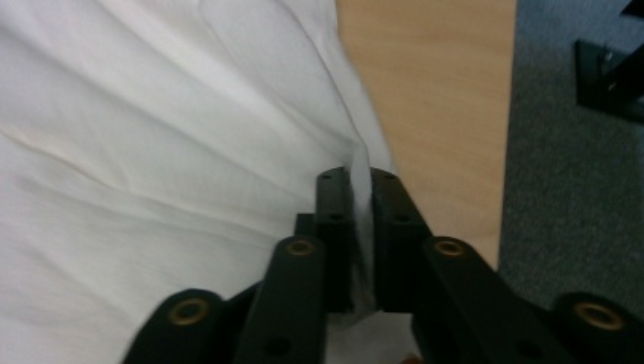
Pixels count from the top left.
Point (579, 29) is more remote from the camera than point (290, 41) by 107.5 cm.
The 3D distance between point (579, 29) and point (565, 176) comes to 70.3 cm.
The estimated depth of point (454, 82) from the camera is 17.1 cm.
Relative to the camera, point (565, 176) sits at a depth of 92.0 cm.
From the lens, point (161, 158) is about 12.8 cm away.
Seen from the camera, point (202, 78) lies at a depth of 15.2 cm.
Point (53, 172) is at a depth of 12.3 cm.
